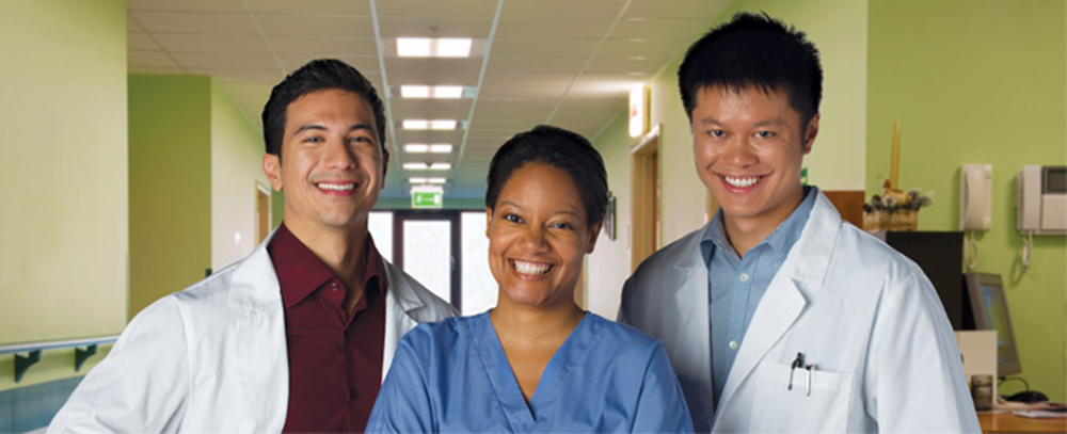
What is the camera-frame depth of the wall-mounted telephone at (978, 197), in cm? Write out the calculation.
Opposite edges: (976, 163), (975, 231)
Physical span across the view ≈ 29.2 cm
Span in the image = √((976 - 975)² + (231 - 163)²) = 68 px
Focal length ≈ 910 px
Depth = focal length · physical span / span in the image = 910 · 29.2 / 68 = 390.8 cm
